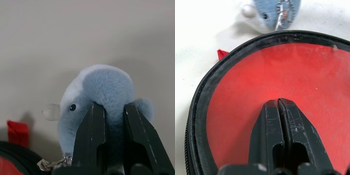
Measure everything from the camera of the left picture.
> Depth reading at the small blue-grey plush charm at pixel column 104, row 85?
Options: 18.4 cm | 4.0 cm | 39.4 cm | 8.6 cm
8.6 cm
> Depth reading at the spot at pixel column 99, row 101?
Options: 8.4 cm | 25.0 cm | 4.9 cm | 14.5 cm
8.4 cm
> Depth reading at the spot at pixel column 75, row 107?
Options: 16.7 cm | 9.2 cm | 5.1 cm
9.2 cm
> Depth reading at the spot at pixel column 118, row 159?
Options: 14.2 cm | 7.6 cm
7.6 cm
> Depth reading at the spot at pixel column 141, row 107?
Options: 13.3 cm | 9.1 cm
9.1 cm
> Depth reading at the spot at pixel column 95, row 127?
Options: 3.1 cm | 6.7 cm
6.7 cm
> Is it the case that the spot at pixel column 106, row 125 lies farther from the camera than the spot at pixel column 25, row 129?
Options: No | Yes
No
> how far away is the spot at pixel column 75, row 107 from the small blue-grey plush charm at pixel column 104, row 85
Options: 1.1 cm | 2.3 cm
2.3 cm
